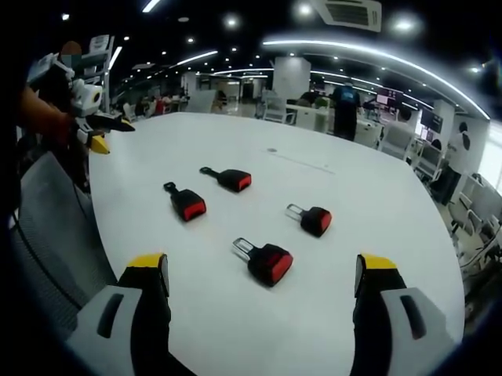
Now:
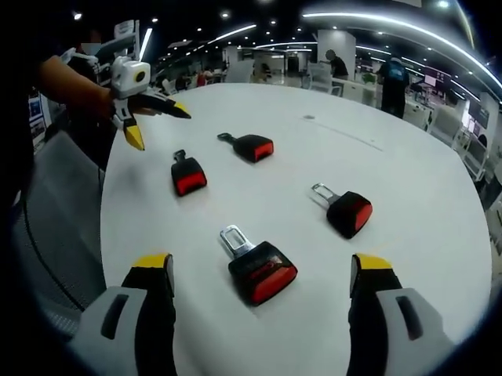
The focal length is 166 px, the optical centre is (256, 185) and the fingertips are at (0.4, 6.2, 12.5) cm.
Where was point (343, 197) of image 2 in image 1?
[310, 211]
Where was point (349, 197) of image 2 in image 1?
[314, 210]
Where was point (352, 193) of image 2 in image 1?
[316, 207]
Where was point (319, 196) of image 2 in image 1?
[293, 212]
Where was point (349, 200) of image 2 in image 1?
[315, 212]
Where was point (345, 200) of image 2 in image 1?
[312, 212]
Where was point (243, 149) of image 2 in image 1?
[227, 181]
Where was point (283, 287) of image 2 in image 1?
[286, 271]
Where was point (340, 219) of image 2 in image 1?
[311, 225]
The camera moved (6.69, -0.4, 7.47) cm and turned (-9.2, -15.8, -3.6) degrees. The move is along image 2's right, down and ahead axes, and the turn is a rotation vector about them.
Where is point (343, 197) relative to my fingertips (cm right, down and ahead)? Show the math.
Same point in image 1: (310, 211)
Lens distortion: too large to triangulate
Estimated depth ≈ 18.8 cm
Right of the camera ≈ 11.1 cm
Down from the camera ≈ 1.6 cm
Offset = (right, down, depth) − fingertips = (11.1, 1.6, 18.8) − (0.4, 6.2, 12.5) = (10.7, -4.6, 6.3) cm
Between the fingers? no
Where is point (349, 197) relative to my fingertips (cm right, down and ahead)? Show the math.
Same point in image 1: (314, 210)
Lens distortion: too large to triangulate
Estimated depth ≈ 18.6 cm
Right of the camera ≈ 11.8 cm
Down from the camera ≈ 1.5 cm
Offset = (right, down, depth) − fingertips = (11.8, 1.5, 18.6) − (0.4, 6.2, 12.5) = (11.4, -4.7, 6.1) cm
Between the fingers? no
